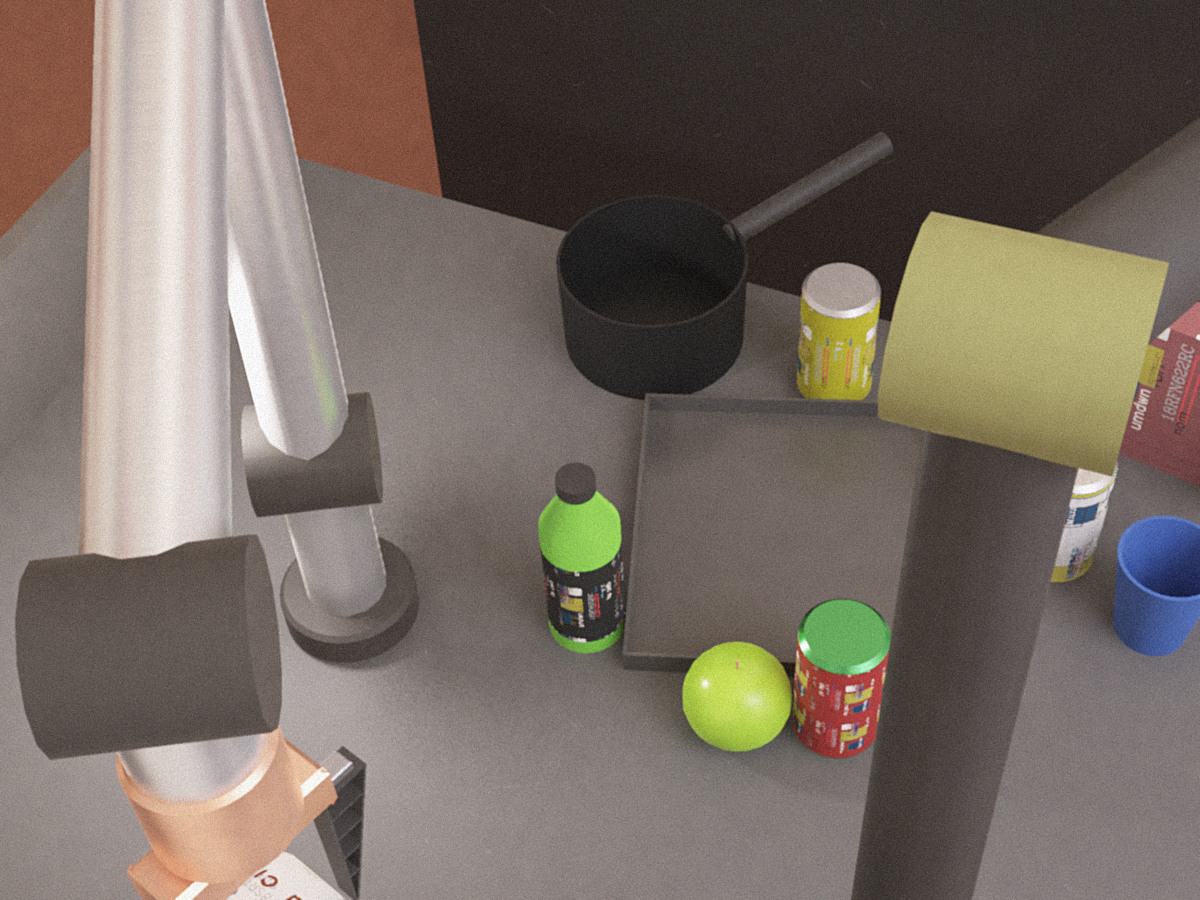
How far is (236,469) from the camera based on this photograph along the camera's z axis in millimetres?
1571

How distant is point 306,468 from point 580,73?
36.30 inches

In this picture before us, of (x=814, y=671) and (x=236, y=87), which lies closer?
(x=236, y=87)

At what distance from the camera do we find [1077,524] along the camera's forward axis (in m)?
1.390

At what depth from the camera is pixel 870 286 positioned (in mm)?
1511

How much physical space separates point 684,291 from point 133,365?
963 millimetres

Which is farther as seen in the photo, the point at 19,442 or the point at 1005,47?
the point at 1005,47

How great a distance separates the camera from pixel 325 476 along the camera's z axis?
4.202 feet

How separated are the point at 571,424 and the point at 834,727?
40.4 cm

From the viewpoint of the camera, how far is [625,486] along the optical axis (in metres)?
1.538

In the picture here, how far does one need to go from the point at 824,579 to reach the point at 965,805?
698mm

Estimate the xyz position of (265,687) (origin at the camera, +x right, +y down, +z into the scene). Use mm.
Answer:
(-137, 97, 731)

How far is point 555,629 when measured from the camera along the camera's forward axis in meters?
1.424

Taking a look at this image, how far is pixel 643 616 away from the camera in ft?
4.741

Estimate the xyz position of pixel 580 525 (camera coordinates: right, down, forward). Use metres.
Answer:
(-0.014, 0.056, 1.323)

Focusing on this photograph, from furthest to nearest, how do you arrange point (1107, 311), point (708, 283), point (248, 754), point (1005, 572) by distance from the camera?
point (708, 283) → point (248, 754) → point (1005, 572) → point (1107, 311)

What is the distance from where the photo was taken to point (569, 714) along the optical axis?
1.392 metres
